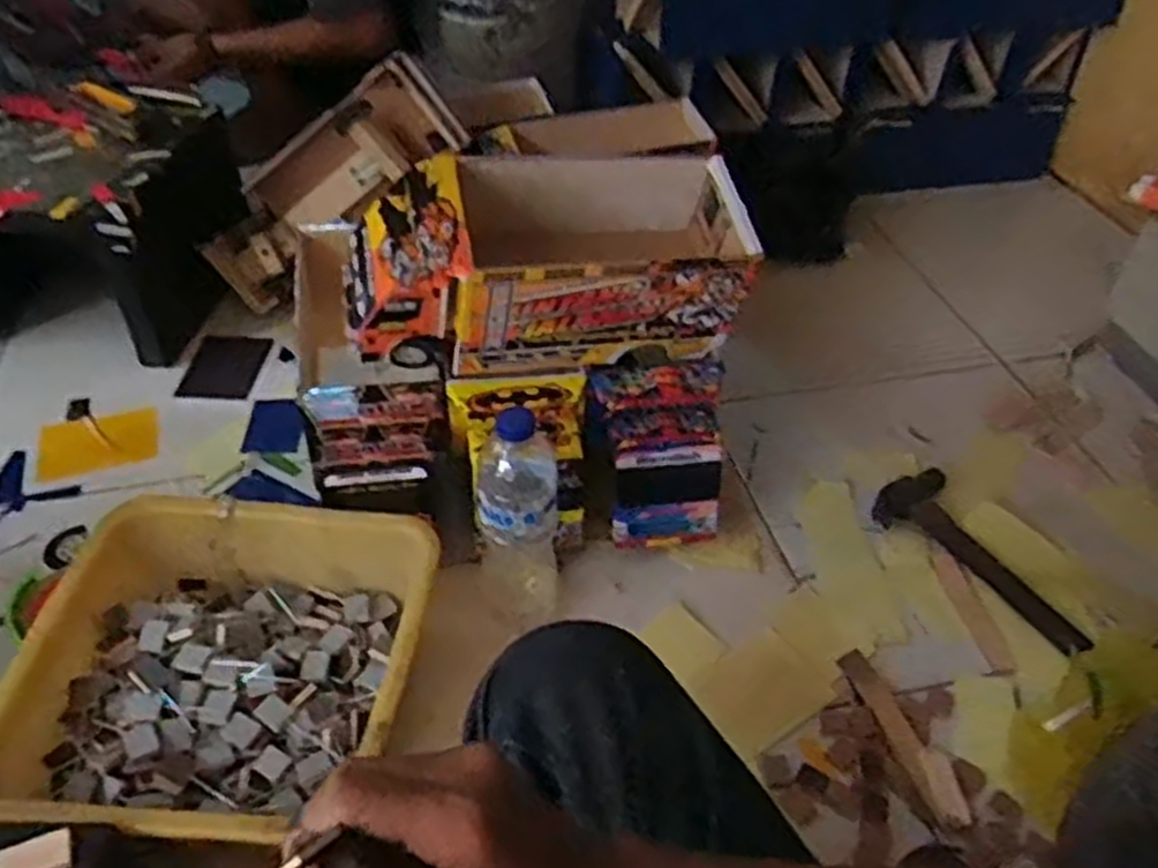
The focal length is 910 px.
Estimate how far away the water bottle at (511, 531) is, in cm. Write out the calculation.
Edges: (521, 405), (521, 632)
Actual size across the line of sight ≈ 18.9 cm
Size in the image = 632 − 405 = 227 px
Distance = focal length × actual size / size in the image = 910 × 18.9 / 227 = 75.8 cm
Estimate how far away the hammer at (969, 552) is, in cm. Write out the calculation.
Edges: (877, 493), (1092, 645)
Actual size across the line of sight ≈ 25.8 cm
Size in the image = √((1092 − 877)² + (645 − 493)²) = 263 px
Distance = focal length × actual size / size in the image = 910 × 25.8 / 263 = 89.3 cm
